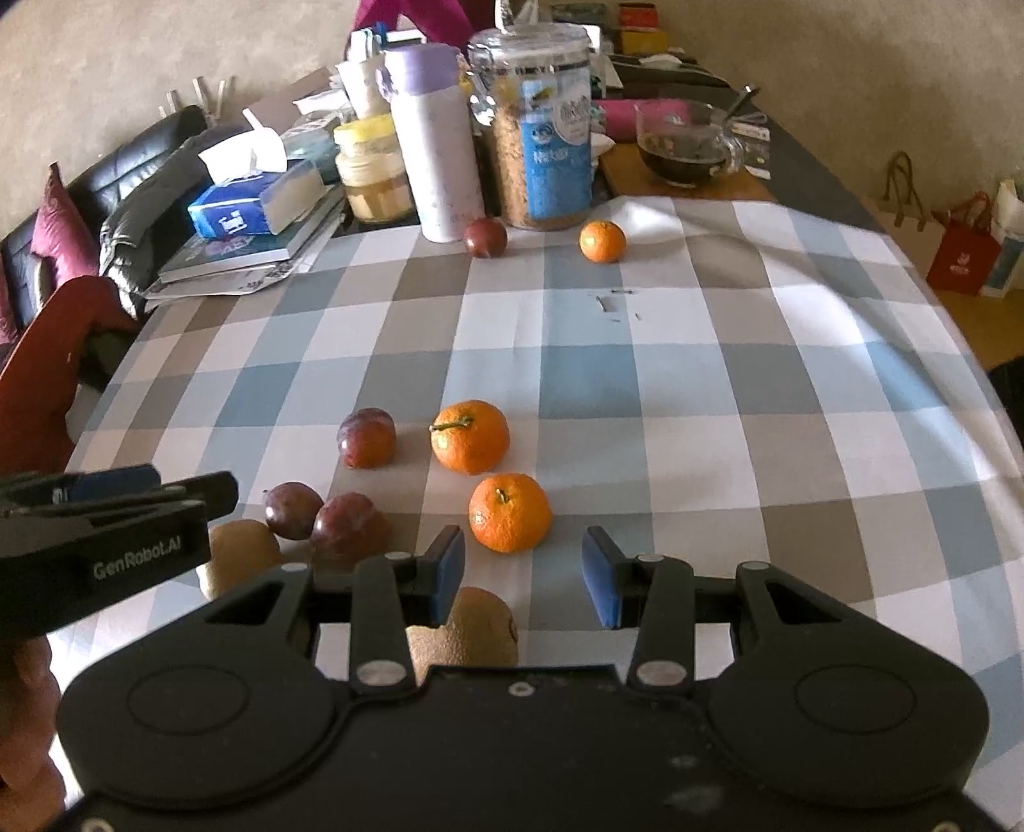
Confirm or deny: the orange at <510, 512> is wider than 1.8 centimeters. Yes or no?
Yes
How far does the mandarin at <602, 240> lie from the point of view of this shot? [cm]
36.9
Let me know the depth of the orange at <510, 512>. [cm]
22.6
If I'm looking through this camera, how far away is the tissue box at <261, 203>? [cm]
42.6
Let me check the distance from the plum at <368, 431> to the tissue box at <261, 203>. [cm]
35.0
